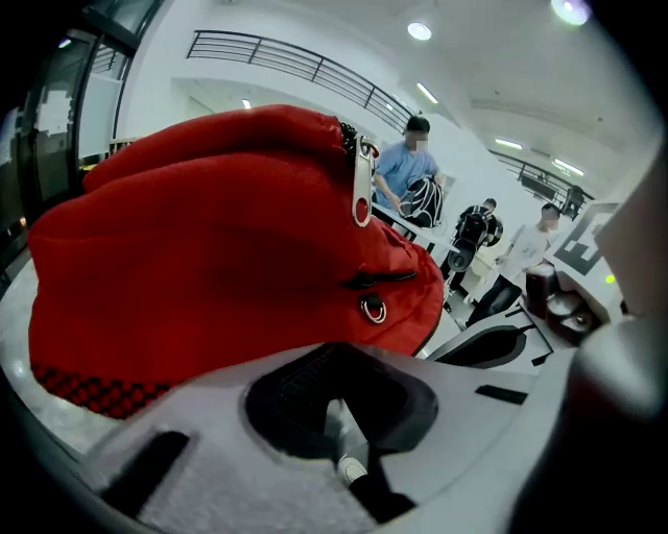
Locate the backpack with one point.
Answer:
(208, 261)

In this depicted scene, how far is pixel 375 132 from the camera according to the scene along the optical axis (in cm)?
343.9

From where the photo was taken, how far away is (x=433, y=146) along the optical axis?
2895 mm

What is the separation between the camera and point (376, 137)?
11.574 feet

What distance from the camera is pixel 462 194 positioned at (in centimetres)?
245.4

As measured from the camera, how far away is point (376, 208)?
1.27 metres
